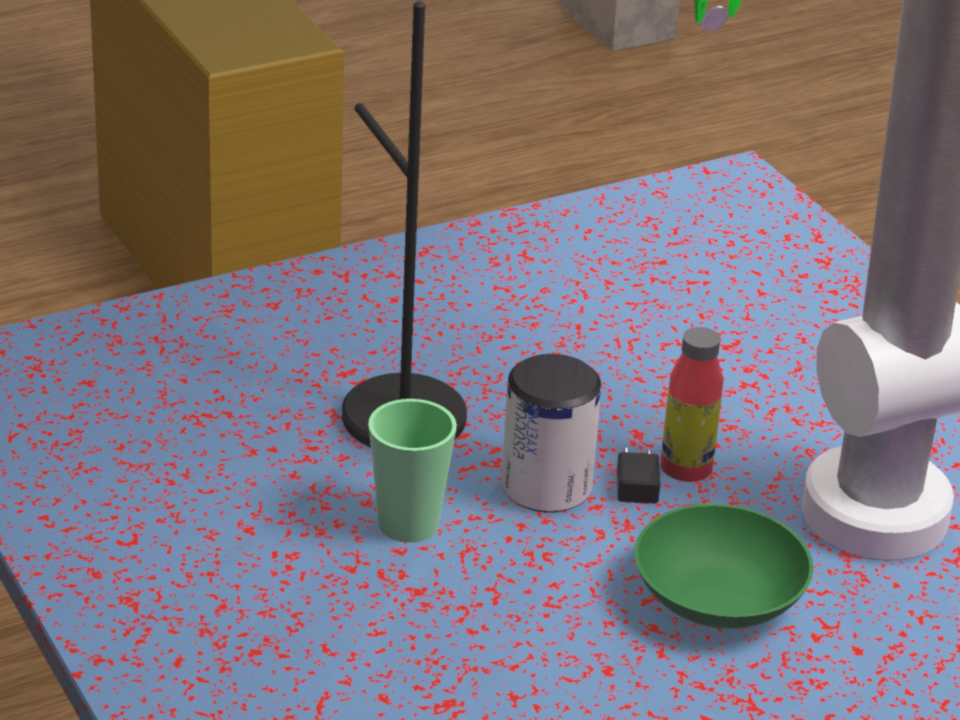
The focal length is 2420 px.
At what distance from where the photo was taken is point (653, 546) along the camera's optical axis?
1882 mm

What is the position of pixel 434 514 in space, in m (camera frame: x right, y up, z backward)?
(-0.036, -0.121, -1.903)

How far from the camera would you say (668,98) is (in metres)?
3.99

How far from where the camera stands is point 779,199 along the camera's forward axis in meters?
2.38

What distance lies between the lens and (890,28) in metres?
4.24

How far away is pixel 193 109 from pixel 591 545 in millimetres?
1366

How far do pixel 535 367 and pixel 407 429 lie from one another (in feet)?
0.37

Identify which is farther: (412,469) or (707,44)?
(707,44)

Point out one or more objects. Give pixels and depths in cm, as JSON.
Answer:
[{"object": "coin", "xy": [714, 18], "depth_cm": 204.5}, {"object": "cup", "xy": [410, 466], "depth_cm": 185.8}]

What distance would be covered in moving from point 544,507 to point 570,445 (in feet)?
0.21

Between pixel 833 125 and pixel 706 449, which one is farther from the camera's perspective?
pixel 833 125

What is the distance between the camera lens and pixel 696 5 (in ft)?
6.65

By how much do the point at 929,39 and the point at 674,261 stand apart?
0.60 m

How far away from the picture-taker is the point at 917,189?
69.52 inches

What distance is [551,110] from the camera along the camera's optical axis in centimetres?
393.2

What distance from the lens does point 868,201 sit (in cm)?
373.7

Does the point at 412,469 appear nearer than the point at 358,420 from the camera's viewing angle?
Yes

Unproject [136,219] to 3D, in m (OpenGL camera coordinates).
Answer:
(-0.487, 0.199, -3.439)
